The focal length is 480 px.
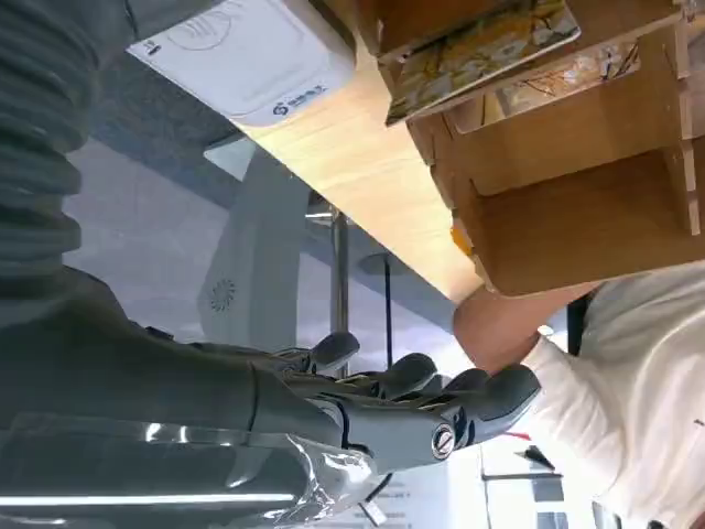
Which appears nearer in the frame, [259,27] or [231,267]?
[259,27]

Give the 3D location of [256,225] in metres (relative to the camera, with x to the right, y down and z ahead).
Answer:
(-0.272, -0.112, 1.401)

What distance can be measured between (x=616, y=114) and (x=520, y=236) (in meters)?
0.076

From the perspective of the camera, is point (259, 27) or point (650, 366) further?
point (650, 366)

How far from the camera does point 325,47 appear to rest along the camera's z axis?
24.1 centimetres

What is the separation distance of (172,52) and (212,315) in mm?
1194

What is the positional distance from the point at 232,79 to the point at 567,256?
0.648 feet

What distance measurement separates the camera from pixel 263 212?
4.700 feet

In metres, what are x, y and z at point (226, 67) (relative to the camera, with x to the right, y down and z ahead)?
(-0.064, -0.101, 0.251)

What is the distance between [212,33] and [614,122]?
0.199 m

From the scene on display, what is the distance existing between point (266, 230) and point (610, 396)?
1.020 m

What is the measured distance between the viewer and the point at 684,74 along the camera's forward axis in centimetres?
15.9

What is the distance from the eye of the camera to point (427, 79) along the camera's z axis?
0.142m

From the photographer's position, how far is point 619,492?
662mm

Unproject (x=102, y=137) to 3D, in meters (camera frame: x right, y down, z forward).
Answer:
(-0.773, -0.397, 1.560)

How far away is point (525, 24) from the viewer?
0.428ft

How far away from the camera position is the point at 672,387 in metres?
0.655

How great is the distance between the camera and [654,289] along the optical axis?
738 millimetres

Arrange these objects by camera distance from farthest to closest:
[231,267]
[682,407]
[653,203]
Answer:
[231,267], [682,407], [653,203]

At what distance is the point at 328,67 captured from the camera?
25.2 cm

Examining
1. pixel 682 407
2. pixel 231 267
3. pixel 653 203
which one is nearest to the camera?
pixel 653 203

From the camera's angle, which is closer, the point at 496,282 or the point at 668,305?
the point at 496,282

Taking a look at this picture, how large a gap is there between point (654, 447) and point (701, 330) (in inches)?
7.56
